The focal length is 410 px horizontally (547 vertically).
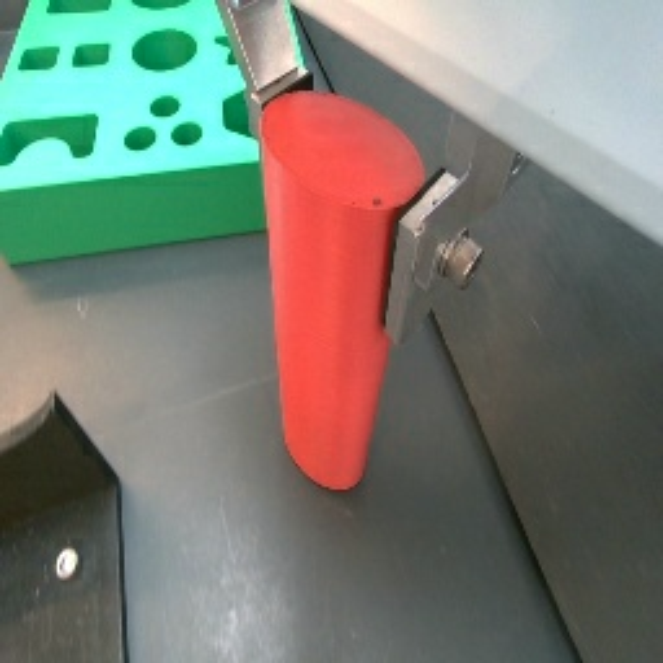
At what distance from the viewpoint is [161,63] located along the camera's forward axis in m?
0.360

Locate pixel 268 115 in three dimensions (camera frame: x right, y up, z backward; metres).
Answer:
(-0.018, 0.053, -0.131)

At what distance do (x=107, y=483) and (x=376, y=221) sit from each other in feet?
0.594

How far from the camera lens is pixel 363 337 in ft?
0.488

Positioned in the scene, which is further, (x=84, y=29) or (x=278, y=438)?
(x=84, y=29)

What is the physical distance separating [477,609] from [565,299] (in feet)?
0.437

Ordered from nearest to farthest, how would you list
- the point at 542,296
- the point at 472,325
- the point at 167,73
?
the point at 542,296, the point at 472,325, the point at 167,73

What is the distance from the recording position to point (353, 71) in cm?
38.3

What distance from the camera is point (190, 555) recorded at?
209 millimetres

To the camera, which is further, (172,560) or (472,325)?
(472,325)

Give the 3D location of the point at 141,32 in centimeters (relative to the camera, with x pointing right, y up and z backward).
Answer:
(-15.6, 19.1, -34.1)

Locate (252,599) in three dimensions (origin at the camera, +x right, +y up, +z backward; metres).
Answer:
(-0.036, -0.101, -0.202)

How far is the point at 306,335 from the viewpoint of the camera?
15.2 centimetres

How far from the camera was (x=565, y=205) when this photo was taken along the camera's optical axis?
228 millimetres

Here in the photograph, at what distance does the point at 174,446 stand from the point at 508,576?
19.2cm

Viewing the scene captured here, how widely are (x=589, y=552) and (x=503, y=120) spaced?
0.193 meters

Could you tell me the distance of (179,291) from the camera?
0.285 meters

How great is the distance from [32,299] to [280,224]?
9.30 inches

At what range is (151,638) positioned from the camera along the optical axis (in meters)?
0.192

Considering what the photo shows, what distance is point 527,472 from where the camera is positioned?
22.1 cm

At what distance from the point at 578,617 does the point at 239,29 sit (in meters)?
0.240

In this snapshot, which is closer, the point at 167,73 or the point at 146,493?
the point at 146,493

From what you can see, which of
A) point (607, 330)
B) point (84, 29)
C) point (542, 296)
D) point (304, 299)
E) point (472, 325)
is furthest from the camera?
point (84, 29)
